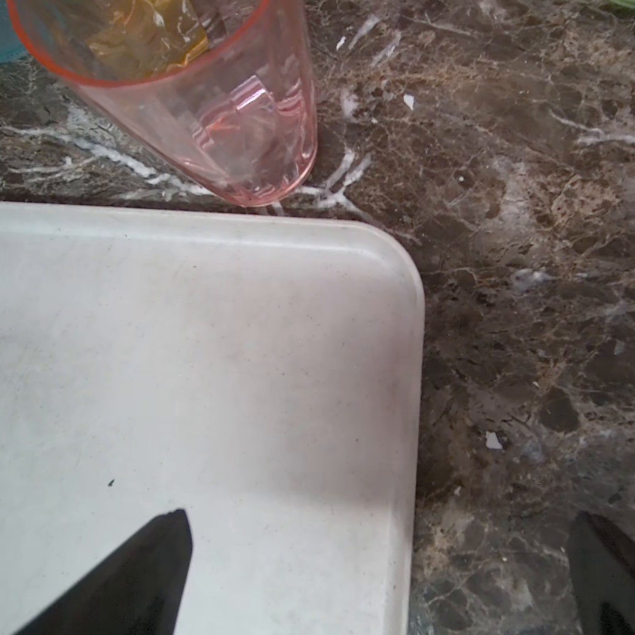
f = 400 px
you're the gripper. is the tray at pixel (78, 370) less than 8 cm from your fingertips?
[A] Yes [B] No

B

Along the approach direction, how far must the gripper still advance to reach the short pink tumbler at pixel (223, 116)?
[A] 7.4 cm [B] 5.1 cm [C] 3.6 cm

A

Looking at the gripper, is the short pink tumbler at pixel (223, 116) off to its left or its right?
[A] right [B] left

B

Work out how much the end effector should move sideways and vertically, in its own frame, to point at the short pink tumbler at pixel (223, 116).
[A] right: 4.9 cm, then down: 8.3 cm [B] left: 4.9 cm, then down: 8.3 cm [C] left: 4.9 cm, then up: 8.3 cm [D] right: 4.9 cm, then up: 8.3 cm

C

